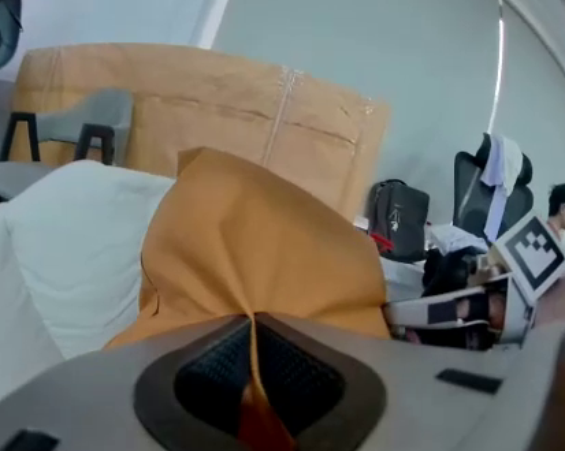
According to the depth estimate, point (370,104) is 0.711 meters from the camera.
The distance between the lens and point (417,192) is 1.028 meters.
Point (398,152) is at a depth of 1.003 meters.
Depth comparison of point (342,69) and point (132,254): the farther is point (342,69).
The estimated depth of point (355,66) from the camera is 0.838 meters.
